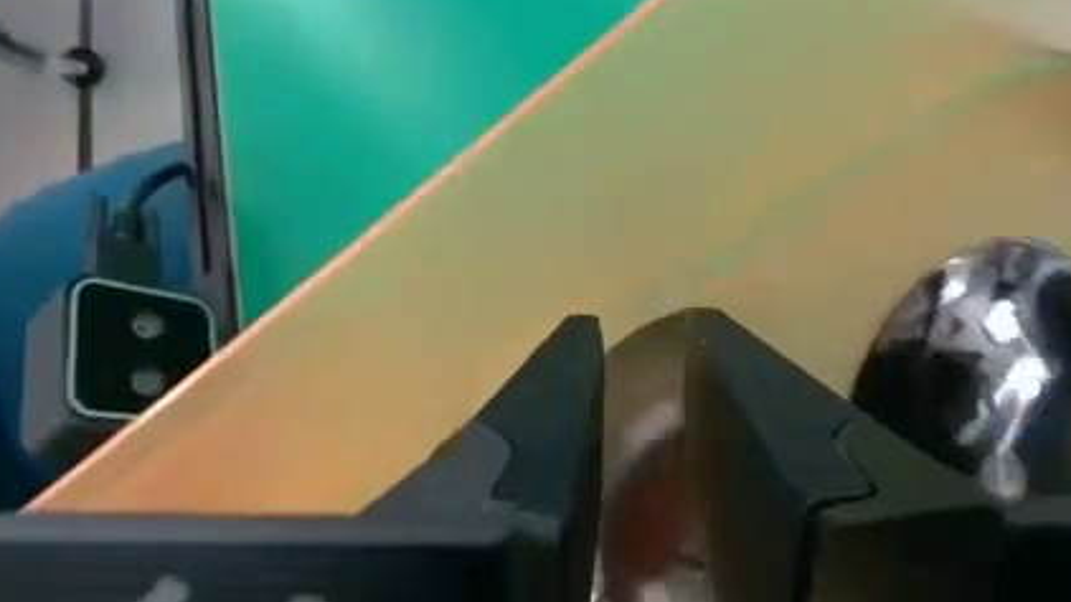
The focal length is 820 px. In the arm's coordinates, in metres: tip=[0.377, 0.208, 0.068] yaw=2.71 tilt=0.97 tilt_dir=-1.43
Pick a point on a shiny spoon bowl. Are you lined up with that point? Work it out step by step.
Shiny spoon bowl: at (993, 372)
Where the gripper would land if it went straight down: (818, 413)
Gap right in the picture: about 0.035 m
Gap up in the picture: about 0.000 m
Picture right, in the arm's axes = (cos(yaw), sin(yaw)) = (cos(2.71), sin(2.71)) = (-0.908, 0.418)
Picture up, in the arm's axes = (-sin(yaw), cos(yaw)) = (-0.418, -0.908)
Move = gap right * picture right + gap up * picture up = 0.035 * (-0.908, 0.418) + 0.000 * (-0.418, -0.908) = (-0.032, 0.015) m
New position = tip + move = (0.377, 0.208) + (-0.032, 0.015) = (0.345, 0.223) m
Distance to move = sqrt((-0.032)^2 + 0.015^2) = 0.035 m
Lined up (within 0.02 m)? 0.035 >= 0.02, so no
